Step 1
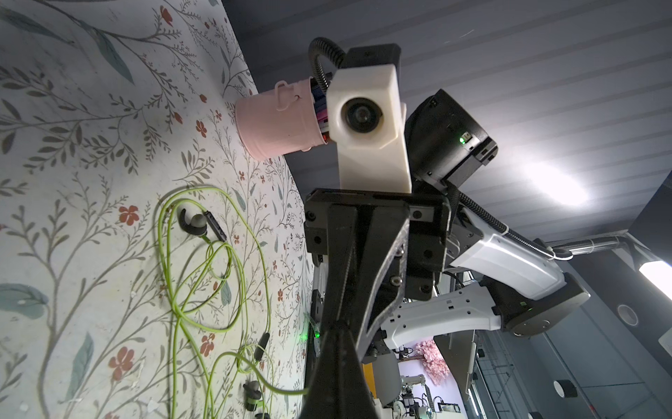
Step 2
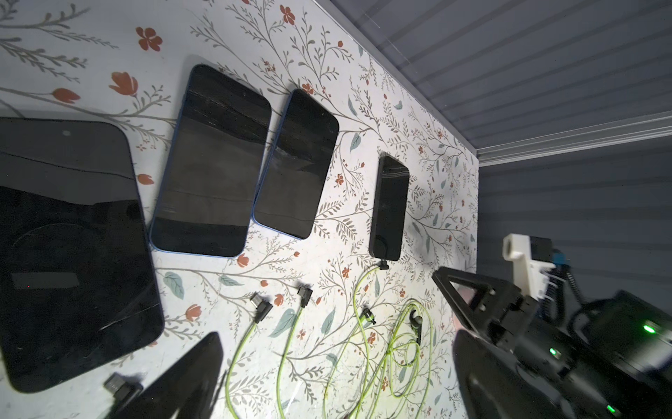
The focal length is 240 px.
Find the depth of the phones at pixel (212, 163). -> 199 millimeters
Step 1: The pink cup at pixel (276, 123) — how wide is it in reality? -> 115 millimeters
